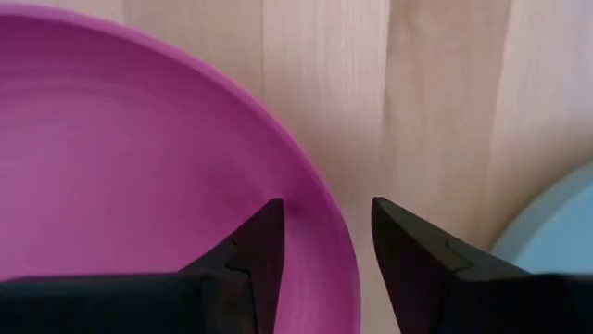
> Which image direction, left or right, takes a centred tool away from the magenta plate @ (131,158)?
Right.
> If the wrist turned the camera toward the magenta plate @ (131,158), would it be turning right or left?
Left.
